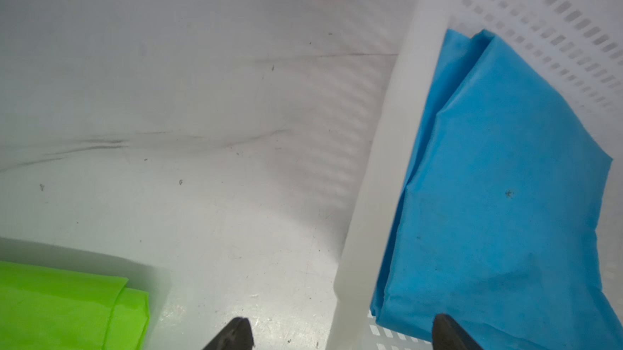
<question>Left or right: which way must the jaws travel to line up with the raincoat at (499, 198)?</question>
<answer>Right.</answer>
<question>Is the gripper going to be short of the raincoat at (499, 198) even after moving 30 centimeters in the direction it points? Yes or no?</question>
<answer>No.</answer>
